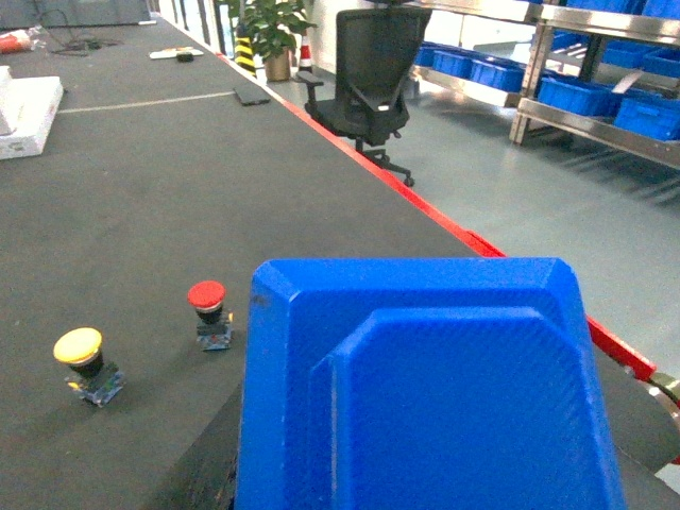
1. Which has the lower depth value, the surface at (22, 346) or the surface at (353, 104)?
That's the surface at (22, 346).
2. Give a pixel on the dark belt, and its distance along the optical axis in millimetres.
(159, 213), 760mm
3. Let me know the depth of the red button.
456mm or so.
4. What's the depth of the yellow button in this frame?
That's 394mm.
